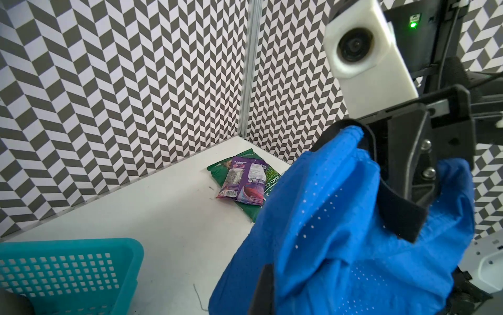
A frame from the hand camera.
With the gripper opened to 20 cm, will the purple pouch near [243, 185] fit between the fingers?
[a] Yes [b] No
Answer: [a] Yes
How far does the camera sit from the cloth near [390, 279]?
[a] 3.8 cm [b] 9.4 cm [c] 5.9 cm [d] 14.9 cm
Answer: [b] 9.4 cm
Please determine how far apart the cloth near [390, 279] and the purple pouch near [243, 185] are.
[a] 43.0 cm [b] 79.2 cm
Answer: [a] 43.0 cm
